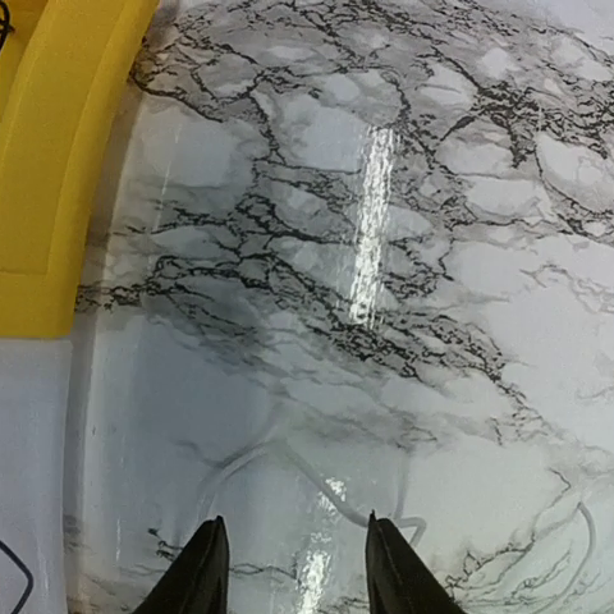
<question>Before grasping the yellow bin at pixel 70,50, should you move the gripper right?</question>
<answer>no</answer>
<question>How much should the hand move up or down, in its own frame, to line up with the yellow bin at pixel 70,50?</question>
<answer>11.1 cm up</answer>
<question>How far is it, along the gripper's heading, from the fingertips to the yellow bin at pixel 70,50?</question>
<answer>3.9 cm</answer>
